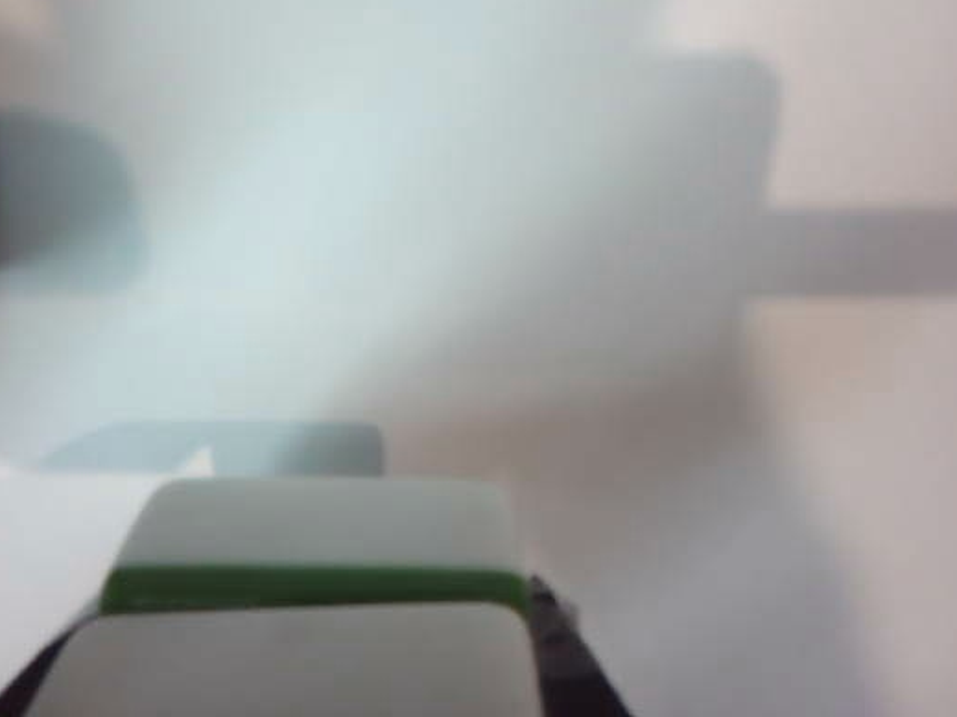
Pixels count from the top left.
Query: whats the distance to the mahjong tile at (310, 634) from the gripper fingers
Answer in meters.
Result: 0.020
